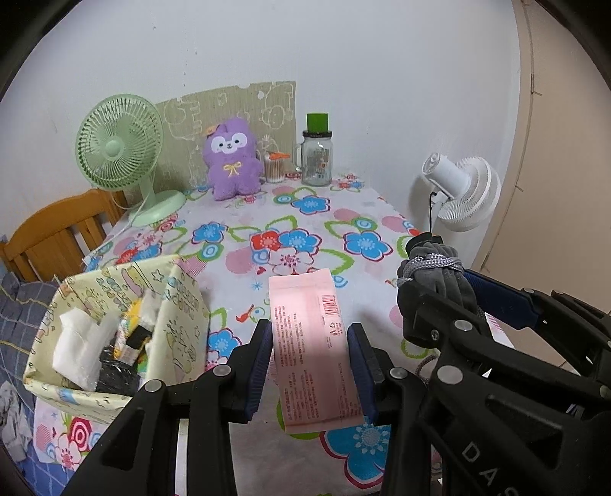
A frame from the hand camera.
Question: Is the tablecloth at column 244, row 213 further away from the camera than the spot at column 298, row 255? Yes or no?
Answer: yes

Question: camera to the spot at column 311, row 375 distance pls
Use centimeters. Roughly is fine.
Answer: 11

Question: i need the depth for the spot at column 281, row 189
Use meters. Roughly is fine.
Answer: 0.56

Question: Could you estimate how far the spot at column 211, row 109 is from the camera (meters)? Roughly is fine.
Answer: 0.49

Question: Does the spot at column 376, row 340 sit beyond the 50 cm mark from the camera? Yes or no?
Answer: no

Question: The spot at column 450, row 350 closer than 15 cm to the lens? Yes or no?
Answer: yes

